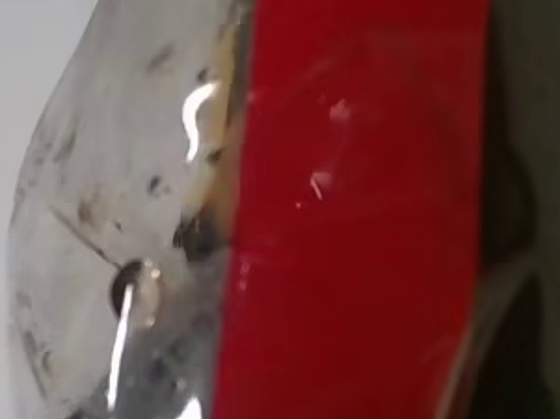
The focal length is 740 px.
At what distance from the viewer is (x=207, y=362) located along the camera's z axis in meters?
0.092

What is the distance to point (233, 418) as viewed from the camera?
0.280 ft

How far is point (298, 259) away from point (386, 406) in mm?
23

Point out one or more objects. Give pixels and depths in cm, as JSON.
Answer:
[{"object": "bottle", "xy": [391, 250], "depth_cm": 9.8}]

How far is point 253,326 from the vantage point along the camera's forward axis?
9.2cm

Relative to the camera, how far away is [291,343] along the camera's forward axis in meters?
0.091

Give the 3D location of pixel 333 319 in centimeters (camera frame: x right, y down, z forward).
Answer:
(0.7, 1.4, 9.2)

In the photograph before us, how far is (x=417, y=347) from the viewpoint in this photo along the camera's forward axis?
3.57 inches

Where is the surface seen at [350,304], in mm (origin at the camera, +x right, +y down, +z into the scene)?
(9, 12, 93)

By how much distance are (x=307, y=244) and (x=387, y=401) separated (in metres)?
0.024

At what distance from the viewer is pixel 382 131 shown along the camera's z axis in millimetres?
106

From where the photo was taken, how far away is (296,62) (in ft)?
0.365

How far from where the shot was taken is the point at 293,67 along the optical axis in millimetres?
111
